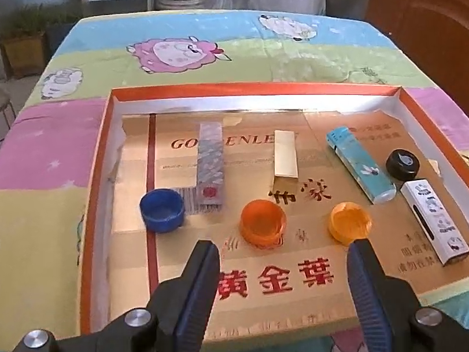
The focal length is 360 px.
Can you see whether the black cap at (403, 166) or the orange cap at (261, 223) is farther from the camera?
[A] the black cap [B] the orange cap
A
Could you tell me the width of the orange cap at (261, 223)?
3.1 centimeters.
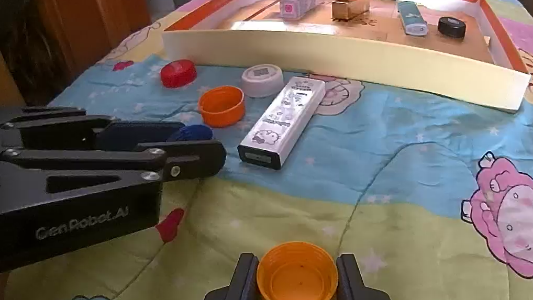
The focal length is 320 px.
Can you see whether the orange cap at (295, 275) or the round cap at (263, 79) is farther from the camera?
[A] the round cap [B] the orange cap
A
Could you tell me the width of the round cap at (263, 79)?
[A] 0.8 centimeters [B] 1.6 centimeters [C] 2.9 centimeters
C
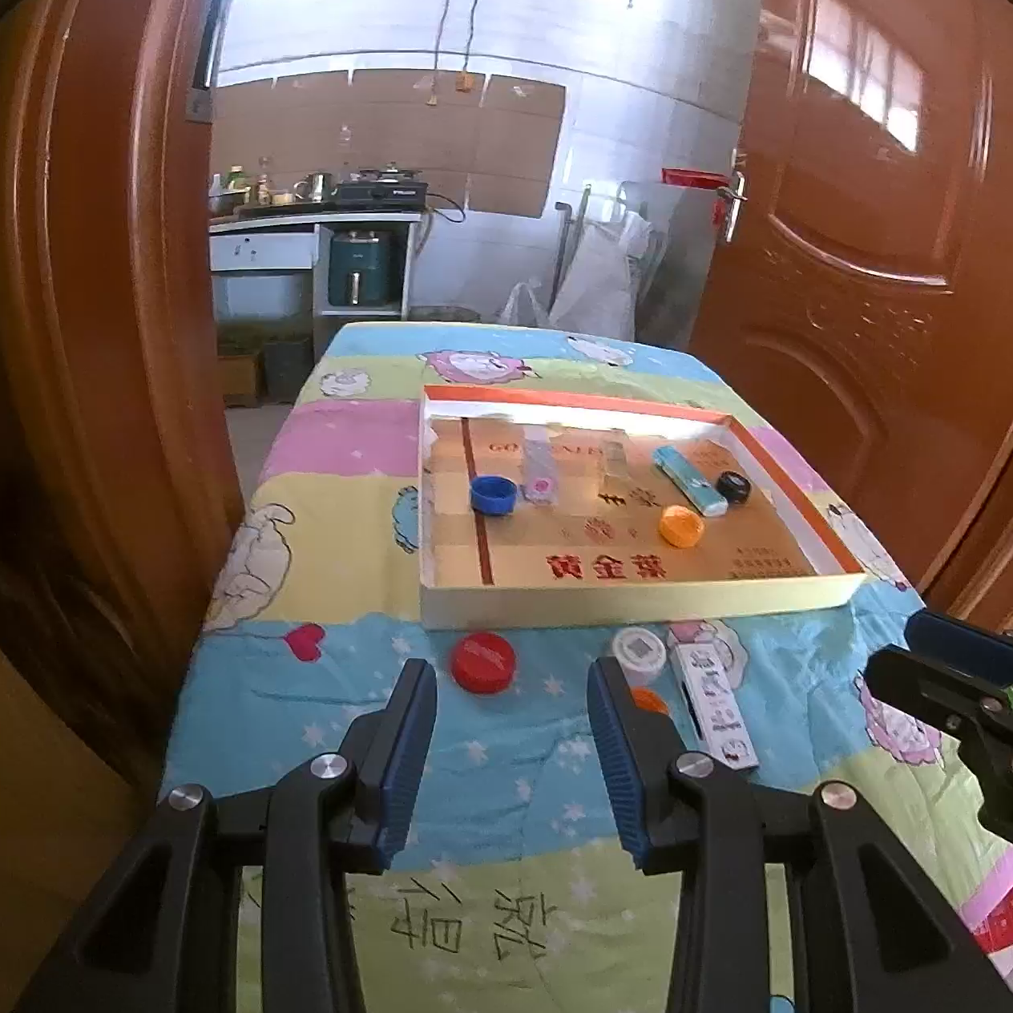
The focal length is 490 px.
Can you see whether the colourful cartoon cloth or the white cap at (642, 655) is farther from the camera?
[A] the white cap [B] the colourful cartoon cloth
A
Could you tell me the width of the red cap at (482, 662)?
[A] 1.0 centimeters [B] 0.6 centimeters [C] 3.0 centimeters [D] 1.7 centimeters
C
